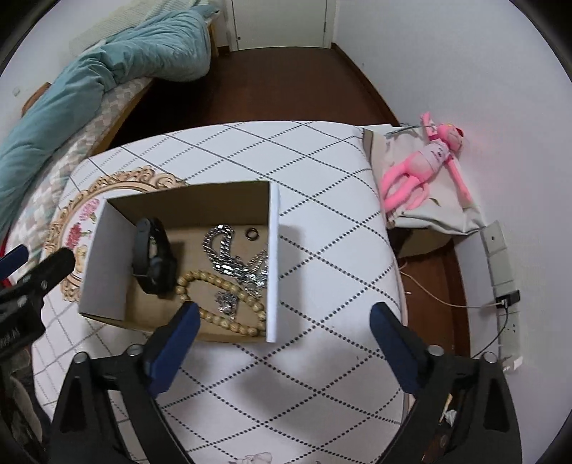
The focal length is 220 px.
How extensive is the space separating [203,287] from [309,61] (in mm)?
1754

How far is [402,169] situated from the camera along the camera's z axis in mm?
568

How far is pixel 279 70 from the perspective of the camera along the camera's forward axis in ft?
3.81

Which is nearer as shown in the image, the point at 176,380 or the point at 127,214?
the point at 176,380

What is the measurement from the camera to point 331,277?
0.679ft

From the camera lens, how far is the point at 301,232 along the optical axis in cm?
22.5

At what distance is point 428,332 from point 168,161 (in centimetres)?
80.9

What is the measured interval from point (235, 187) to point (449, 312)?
788 mm

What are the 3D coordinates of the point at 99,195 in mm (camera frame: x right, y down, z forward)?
(-295, -75, 253)

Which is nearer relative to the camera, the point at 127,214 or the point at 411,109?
the point at 127,214

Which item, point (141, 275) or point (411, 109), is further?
point (411, 109)

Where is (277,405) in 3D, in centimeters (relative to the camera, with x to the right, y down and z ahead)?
(-0.6, 14.8, 16.1)

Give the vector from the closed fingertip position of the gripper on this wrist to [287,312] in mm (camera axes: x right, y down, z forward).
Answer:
(1, 27, 66)

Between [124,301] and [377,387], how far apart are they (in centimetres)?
27.6

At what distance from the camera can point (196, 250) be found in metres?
0.22

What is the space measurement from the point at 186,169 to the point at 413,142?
691mm

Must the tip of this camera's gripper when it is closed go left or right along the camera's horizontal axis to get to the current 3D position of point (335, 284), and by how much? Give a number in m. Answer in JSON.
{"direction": "right", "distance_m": 0.048}

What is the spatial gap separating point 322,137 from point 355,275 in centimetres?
19.3

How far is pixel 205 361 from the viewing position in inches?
6.94

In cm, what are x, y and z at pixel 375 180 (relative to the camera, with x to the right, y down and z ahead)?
(12.3, -8.4, 27.3)

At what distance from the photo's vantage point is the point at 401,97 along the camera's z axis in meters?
0.74

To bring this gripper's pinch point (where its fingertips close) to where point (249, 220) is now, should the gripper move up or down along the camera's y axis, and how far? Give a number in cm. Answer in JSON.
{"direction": "up", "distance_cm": 5.9}

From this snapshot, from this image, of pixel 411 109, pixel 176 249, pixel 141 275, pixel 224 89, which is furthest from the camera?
pixel 224 89

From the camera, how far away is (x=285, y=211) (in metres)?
0.23

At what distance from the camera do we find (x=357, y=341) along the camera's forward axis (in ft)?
0.60

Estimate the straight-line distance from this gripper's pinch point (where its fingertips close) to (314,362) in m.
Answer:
0.09

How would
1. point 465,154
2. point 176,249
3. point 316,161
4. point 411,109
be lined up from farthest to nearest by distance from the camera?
1. point 411,109
2. point 465,154
3. point 316,161
4. point 176,249
